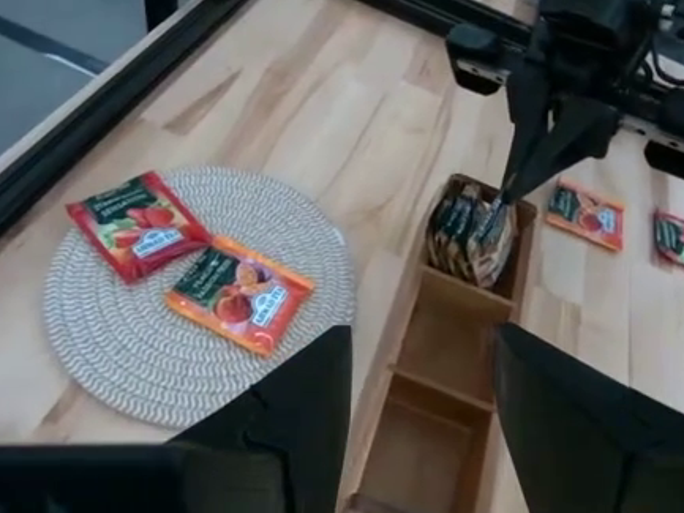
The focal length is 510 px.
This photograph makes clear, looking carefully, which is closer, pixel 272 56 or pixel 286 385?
pixel 286 385

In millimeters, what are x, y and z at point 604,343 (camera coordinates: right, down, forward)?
(210, 69, 392)

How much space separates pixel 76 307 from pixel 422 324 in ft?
0.737

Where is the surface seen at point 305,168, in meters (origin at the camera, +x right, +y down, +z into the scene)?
(-0.030, -0.074, 0.435)

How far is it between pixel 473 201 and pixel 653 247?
0.234 m

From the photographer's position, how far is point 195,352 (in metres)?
0.320

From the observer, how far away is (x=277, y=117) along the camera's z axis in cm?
46.3

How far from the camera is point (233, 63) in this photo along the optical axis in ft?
1.612

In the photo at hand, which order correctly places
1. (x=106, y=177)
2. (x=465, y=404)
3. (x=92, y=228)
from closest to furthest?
(x=465, y=404) < (x=92, y=228) < (x=106, y=177)

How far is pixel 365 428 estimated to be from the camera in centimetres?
27.3

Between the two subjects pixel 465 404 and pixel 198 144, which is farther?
pixel 198 144

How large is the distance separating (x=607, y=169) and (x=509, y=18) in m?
0.233

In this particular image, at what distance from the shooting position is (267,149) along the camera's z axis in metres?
0.440

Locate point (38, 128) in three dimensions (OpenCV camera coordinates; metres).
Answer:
(-0.227, -0.096, 0.401)

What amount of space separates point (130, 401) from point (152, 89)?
0.903ft

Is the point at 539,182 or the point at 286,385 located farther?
the point at 539,182

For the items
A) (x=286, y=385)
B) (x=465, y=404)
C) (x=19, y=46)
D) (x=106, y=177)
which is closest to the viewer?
(x=286, y=385)

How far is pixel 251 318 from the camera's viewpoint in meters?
0.335

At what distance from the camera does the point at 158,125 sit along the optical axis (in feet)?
1.412

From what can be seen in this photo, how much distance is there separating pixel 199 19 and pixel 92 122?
0.167 meters

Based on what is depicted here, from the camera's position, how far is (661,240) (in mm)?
469

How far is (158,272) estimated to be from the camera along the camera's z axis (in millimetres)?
345

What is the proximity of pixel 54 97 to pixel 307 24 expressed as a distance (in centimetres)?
130.3
